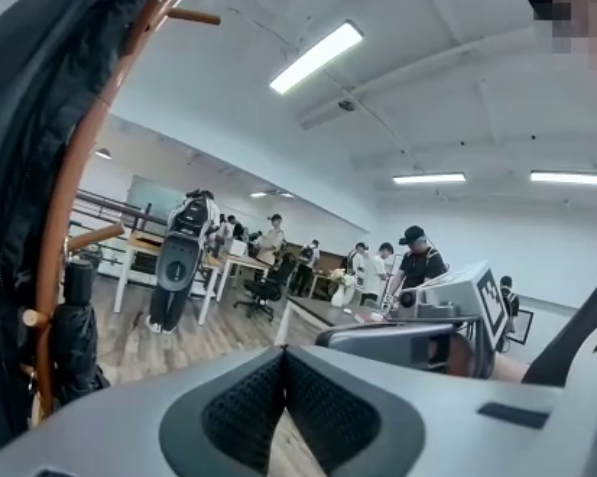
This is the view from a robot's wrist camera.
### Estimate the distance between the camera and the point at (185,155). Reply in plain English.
Along the camera's viewing axis, the point at (185,155) is 11.6ft out.

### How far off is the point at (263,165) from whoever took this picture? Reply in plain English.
In camera coordinates, the point at (263,165) has a depth of 11.5ft.

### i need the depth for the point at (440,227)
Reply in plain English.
The range from the camera to the point at (440,227) is 13.4ft.

